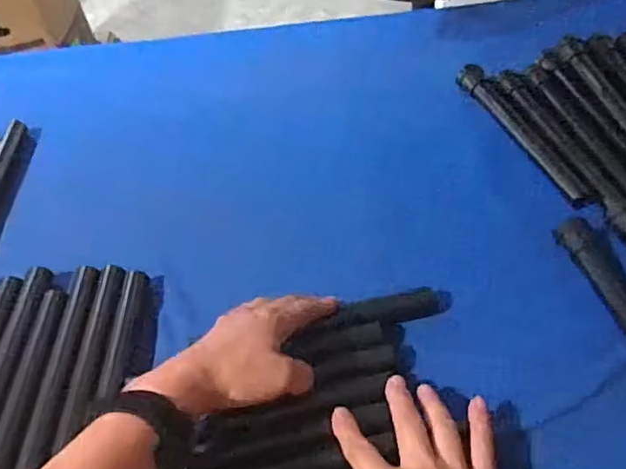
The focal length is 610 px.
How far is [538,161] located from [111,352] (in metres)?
0.488

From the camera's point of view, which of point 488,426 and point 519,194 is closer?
point 488,426

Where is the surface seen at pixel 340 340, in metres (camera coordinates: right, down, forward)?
(0.024, 0.092, 0.533)

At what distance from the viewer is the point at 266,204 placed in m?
0.741

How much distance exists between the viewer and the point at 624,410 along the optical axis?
0.471 metres

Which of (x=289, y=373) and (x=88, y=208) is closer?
(x=289, y=373)

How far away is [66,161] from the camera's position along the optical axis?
772mm

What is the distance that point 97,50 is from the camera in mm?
987

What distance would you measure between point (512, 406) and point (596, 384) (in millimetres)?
69

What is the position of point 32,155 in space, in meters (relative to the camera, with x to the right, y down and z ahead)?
(-0.348, -0.099, 0.776)

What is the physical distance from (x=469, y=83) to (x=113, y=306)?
1.619ft

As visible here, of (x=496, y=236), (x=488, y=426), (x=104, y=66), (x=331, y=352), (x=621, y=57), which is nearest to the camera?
(x=488, y=426)

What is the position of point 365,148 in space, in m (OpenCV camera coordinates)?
(0.067, -0.110, 0.776)

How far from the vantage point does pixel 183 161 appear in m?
0.785

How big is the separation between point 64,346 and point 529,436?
0.406 meters

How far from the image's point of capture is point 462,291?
57.9 cm

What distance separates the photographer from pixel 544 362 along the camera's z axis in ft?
1.660

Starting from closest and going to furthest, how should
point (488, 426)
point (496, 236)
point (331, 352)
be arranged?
point (488, 426)
point (331, 352)
point (496, 236)

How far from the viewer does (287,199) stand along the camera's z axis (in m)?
0.742

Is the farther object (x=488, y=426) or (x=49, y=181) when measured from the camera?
(x=49, y=181)

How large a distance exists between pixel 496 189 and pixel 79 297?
1.465ft

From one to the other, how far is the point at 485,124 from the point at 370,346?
360mm

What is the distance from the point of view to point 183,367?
16.70 inches
